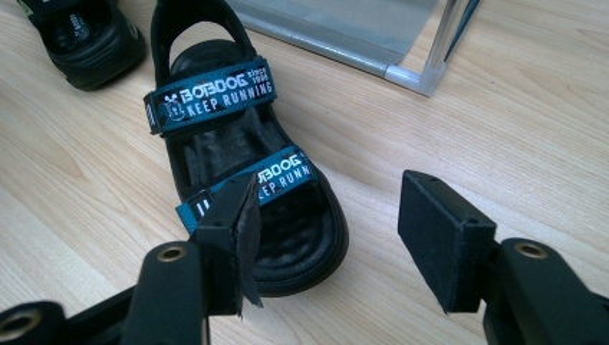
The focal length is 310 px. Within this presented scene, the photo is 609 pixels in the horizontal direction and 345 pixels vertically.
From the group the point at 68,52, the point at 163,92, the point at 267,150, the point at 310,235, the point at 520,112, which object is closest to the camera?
the point at 163,92

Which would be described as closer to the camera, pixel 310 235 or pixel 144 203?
pixel 310 235

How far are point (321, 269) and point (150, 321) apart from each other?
105 millimetres

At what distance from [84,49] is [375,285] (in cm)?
26.8

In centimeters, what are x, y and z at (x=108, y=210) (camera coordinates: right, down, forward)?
(-13.5, 2.6, 21.4)

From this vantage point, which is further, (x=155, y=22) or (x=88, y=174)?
(x=88, y=174)

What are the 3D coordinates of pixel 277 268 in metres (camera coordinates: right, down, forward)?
(-0.013, 0.047, 0.153)

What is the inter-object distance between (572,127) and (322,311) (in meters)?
0.198

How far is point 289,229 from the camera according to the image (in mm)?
165

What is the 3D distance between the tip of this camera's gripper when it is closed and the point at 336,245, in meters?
0.051

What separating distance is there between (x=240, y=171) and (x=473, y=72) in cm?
18.9

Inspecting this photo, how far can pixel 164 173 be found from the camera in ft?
0.727

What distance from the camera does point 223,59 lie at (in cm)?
21.5

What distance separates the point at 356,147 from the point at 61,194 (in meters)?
0.214

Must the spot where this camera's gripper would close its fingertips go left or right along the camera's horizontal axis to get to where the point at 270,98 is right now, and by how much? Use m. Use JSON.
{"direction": "left", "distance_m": 0.025}

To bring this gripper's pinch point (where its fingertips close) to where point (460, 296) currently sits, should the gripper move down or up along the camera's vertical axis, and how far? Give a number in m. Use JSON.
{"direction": "down", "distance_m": 0.023}

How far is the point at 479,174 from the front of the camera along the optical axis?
0.641 feet

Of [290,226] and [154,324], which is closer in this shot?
[154,324]

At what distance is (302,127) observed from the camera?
22.5 centimetres

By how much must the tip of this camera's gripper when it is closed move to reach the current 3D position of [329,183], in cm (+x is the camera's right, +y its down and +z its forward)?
(0.8, 0.1, 9.2)

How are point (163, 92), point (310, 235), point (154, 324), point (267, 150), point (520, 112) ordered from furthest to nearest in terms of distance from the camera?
point (520, 112)
point (267, 150)
point (310, 235)
point (163, 92)
point (154, 324)

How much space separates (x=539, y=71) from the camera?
0.222m

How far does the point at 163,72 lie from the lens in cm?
17.6

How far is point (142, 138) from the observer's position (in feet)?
0.774

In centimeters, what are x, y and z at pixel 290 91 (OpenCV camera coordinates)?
(-1.0, -6.2, 24.0)

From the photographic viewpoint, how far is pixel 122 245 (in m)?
0.203

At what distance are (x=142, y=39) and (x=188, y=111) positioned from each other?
0.189 metres
